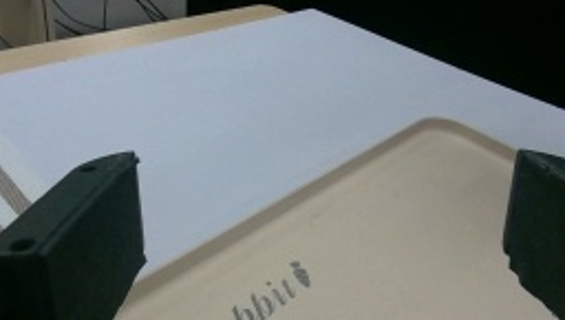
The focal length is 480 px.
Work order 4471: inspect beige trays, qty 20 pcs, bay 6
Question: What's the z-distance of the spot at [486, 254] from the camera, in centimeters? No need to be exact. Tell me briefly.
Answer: I'd estimate 33 centimeters.

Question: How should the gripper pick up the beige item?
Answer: Grip it by its raised rim and keep it level as you lift.

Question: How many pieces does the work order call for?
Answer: 20 pcs

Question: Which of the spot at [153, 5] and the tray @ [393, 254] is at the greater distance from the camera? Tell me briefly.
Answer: Looks like the spot at [153, 5].

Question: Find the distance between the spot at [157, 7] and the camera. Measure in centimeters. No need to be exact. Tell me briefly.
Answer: That's 188 centimeters.

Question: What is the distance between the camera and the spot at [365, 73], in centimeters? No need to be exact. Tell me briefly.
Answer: It's 56 centimeters away.

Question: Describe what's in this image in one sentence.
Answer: A beige tray with partly visible grey lettering and a small carrot-like print sits on a white surface, with two dark gripper fingers at the sides of the view.

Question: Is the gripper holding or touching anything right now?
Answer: Nothing is held between the fingers, and I can't tell for sure whether they touch anything.

